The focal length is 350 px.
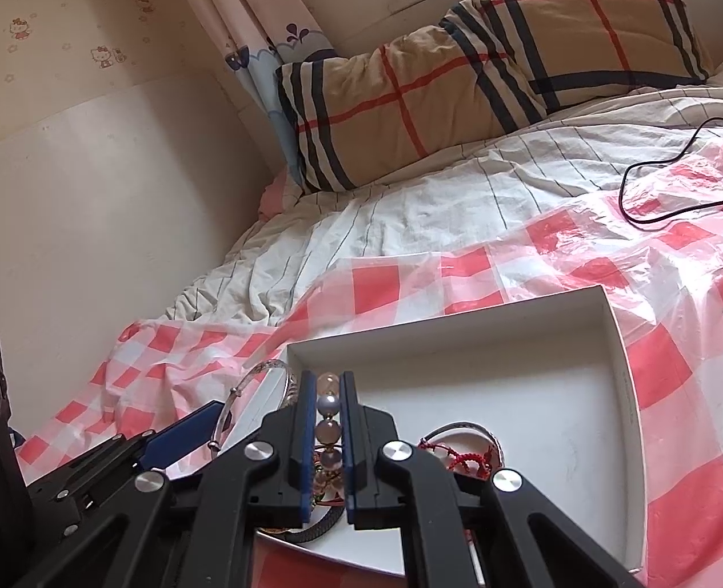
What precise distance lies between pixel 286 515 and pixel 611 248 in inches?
13.45

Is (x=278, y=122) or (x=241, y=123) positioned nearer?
(x=278, y=122)

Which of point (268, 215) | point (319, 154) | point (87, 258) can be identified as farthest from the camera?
point (268, 215)

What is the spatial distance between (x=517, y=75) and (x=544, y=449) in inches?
30.50

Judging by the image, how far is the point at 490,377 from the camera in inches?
9.25

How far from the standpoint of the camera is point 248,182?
1.11m

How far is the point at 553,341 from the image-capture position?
0.742 ft

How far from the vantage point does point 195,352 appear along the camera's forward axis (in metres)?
0.51

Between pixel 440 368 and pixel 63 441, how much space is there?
22.07 inches

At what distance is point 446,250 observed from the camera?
45.3 centimetres

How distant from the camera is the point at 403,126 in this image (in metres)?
0.74

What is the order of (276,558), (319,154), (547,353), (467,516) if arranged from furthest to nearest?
1. (319,154)
2. (547,353)
3. (276,558)
4. (467,516)

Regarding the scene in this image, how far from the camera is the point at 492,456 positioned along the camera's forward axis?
177 mm

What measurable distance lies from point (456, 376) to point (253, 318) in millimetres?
421

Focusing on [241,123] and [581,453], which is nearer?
[581,453]

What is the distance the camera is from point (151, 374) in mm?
437

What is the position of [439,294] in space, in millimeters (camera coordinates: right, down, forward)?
(80, 1, 353)

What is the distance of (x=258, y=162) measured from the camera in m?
1.17

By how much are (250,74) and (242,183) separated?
0.39 metres

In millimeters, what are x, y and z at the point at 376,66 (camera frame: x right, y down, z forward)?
(49, -559, 736)

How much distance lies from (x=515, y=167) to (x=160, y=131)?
94.9 cm

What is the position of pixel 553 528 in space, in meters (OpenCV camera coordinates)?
(0.040, 0.046, 0.051)

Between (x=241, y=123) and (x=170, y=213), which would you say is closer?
(x=170, y=213)
